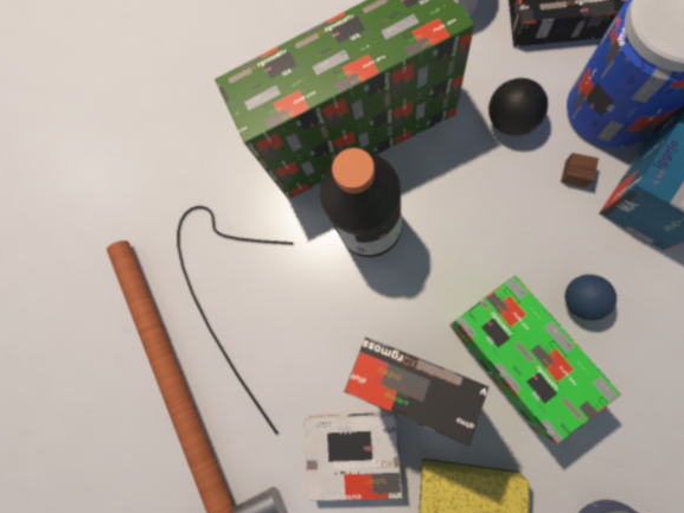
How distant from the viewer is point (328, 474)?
1.475 feet

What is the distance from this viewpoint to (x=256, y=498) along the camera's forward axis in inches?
18.21

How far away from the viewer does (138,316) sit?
50.5 cm

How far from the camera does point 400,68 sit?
390mm

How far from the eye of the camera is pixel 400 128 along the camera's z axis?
496 mm

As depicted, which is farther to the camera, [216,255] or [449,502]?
[216,255]

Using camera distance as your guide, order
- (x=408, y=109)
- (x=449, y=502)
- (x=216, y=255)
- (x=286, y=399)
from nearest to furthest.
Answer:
1. (x=449, y=502)
2. (x=408, y=109)
3. (x=286, y=399)
4. (x=216, y=255)

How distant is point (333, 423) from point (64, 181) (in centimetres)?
42.4

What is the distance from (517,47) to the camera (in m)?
0.535

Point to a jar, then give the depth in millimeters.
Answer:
(646, 61), 376 millimeters

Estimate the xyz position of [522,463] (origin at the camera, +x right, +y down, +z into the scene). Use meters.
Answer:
(0.165, 0.190, 0.458)

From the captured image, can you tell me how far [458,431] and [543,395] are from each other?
0.420ft

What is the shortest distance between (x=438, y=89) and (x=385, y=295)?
207 millimetres

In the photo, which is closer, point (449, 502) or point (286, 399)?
point (449, 502)

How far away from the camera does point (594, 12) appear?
48.7 cm

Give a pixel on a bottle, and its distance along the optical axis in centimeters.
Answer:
(363, 202), 37.4 centimeters

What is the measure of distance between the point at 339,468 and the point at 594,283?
0.928ft

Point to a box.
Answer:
[353, 82]

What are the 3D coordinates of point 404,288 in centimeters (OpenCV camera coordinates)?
(6.4, 3.2, 50.1)

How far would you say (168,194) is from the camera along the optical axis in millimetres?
555
